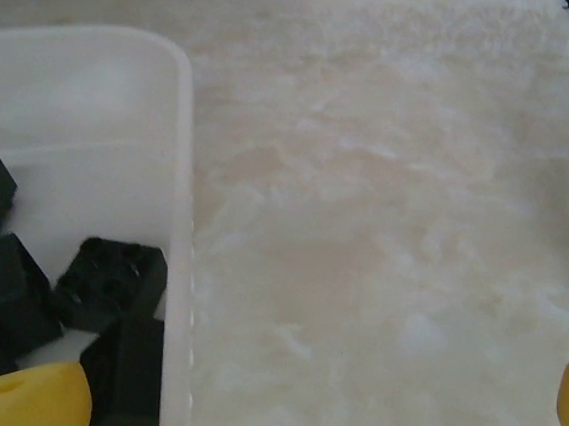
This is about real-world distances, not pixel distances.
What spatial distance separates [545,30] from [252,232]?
289 millimetres

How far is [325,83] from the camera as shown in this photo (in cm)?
30.5

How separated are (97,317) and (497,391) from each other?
146 mm

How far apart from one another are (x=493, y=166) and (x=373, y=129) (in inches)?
2.72

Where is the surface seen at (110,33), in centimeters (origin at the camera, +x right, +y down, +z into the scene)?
(-7.7, -8.0, 21.6)

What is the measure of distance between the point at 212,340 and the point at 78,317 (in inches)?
1.91

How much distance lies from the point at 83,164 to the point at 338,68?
0.553 ft

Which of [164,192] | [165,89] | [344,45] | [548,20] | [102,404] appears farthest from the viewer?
[548,20]

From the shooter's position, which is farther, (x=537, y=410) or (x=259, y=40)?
(x=259, y=40)

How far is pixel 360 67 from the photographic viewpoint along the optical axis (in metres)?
0.32

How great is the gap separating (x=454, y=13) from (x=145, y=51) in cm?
26.4

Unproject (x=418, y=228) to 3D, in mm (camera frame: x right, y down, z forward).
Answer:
(63, 7, 221)

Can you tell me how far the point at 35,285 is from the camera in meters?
0.18

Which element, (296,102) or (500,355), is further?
(296,102)

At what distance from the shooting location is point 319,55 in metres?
0.33

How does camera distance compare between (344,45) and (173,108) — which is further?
(344,45)

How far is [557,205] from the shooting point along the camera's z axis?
22.7 centimetres

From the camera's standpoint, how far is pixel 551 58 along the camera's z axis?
0.32 meters

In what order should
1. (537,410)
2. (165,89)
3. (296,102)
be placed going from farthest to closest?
(296,102) > (165,89) > (537,410)

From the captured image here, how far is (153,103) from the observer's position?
229mm

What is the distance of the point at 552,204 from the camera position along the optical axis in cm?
22.8

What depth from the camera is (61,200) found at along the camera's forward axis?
9.30 inches

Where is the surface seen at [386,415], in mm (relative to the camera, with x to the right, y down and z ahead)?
(36, 71, 165)
